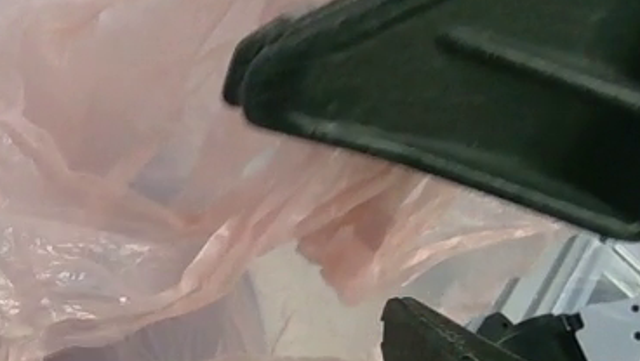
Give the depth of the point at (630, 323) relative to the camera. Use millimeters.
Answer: The depth is 533 mm.
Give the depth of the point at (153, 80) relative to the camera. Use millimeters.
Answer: The depth is 143 mm.
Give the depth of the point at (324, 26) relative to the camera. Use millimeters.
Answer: The depth is 123 mm.
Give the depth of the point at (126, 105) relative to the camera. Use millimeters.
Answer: The depth is 146 mm.
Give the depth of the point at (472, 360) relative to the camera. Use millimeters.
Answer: The depth is 110 mm.
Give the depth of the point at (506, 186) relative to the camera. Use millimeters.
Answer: The depth is 140 mm.
